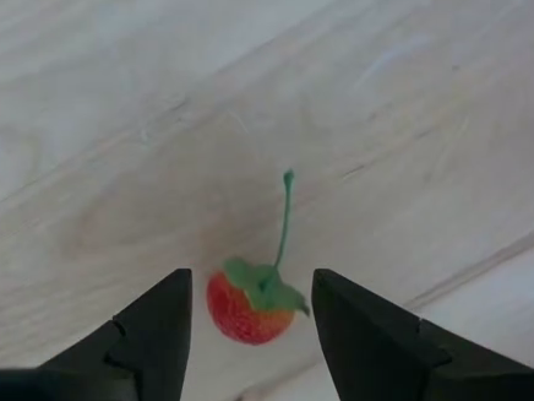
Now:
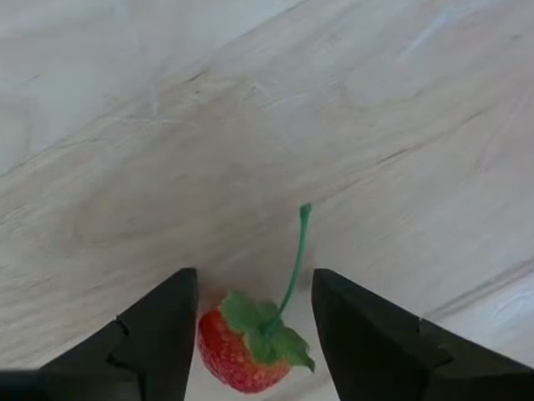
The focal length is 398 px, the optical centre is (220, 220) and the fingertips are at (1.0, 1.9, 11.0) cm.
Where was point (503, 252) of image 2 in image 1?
[461, 252]
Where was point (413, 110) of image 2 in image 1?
[369, 131]
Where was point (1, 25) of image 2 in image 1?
[15, 68]
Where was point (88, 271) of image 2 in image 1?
[90, 273]
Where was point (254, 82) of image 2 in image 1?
[229, 111]
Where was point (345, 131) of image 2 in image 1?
[311, 150]
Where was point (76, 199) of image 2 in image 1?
[79, 211]
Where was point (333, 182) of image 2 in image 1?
[304, 192]
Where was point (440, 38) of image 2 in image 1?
[389, 69]
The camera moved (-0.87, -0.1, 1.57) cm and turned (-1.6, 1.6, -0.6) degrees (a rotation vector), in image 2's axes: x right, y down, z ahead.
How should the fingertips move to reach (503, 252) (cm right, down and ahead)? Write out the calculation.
In image 1: (461, 252)
Lens distortion: small
Corrected for the turn = (461, 252) rotated by (1.6, -1.6, 0.6) degrees = (445, 243)
Disparity in x = 445 - 503 = -58 px
Pixels from centre = 445 - 220 = 225 px
Depth = (focal length · move right - pixels from centre · move ahead) / disparity = (398 · (-0.87) - 225 · 1.57) / (-58) = (-346.26 - 353.25) / (-58) = -699.51 / (-58) = 12.1 cm
Right of the camera = (x - centre x) · depth / focal length = (503 - 220) · 12.1 / 398 = 8.6 cm
Down from the camera = (y - centre y) · depth / focal length = (252 - 220) · 12.1 / 398 = 1.0 cm
Offset = (right, down, depth) - fingertips = (8.6, 1.0, 12.1) - (1.0, 1.9, 11.0) = (7.6, -0.9, 1.1) cm
Between the fingers? no
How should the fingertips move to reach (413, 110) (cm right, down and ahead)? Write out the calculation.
In image 1: (369, 131)
Lens distortion: small
Corrected for the turn = (369, 131) rotated by (1.6, -1.6, 0.6) degrees = (358, 122)
Disparity in x = 358 - 413 = -55 px
Pixels from centre = 358 - 220 = 138 px
Depth = (focal length · move right - pixels from centre · move ahead) / disparity = (398 · (-0.87) - 138 · 1.57) / (-55) = (-346.26 - 216.66) / (-55) = -562.92 / (-55) = 10.2 cm
Right of the camera = (x - centre x) · depth / focal length = (413 - 220) · 10.2 / 398 = 4.9 cm
Down from the camera = (y - centre y) · depth / focal length = (110 - 220) · 10.2 / 398 = -2.8 cm
Offset = (right, down, depth) - fingertips = (4.9, -2.8, 10.2) - (1.0, 1.9, 11.0) = (3.9, -4.7, -0.8) cm
Between the fingers? no
